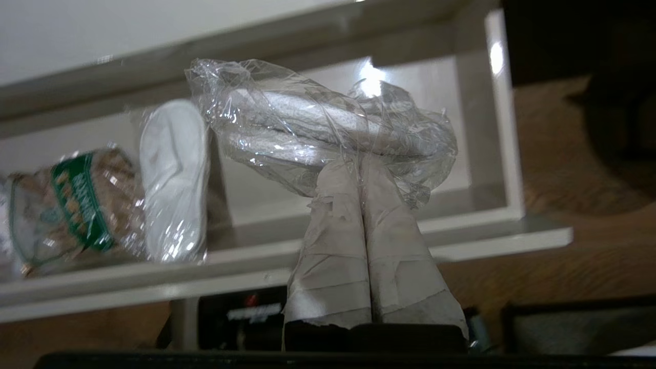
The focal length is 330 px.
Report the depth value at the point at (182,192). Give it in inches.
18.9 inches.
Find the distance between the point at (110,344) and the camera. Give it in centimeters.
109.8 centimeters.
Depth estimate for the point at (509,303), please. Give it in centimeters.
96.7 centimeters.
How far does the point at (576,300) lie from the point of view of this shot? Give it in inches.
37.3 inches.
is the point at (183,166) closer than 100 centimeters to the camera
Yes.
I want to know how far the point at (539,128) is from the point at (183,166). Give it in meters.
0.907 meters.
